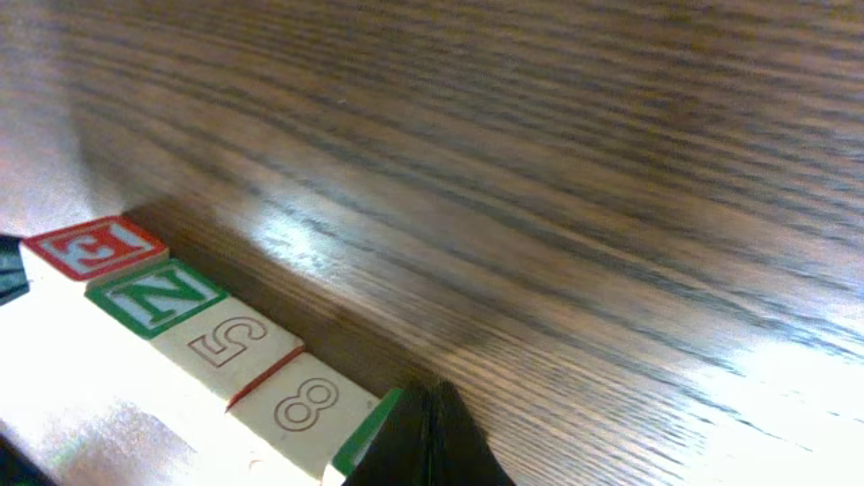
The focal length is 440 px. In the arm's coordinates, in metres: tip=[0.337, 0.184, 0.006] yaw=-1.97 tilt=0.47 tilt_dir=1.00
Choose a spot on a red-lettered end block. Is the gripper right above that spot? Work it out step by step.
Red-lettered end block: pixel (83, 255)
Going straight down, the gripper lands at: (455, 365)
Gap right in the image ≈ -0.115 m
Gap up in the image ≈ 0.015 m
Image right, in the arm's axes = (cos(yaw), sin(yaw)) = (cos(-1.97), sin(-1.97)) = (-0.389, -0.921)
Image up, in the arm's axes = (-sin(yaw), cos(yaw)) = (0.921, -0.389)
Move = gap right × image right + gap up × image up = -0.115 × (-0.389, -0.921) + 0.015 × (0.921, -0.389) = (0.059, 0.100) m
Target = tip + move = (0.337, 0.184) + (0.059, 0.100) = (0.396, 0.284) m
Length of the move = √(0.059² + 0.100²) = 0.116 m
Lined up (within 0.02 m)? 0.116 ≥ 0.02, so no
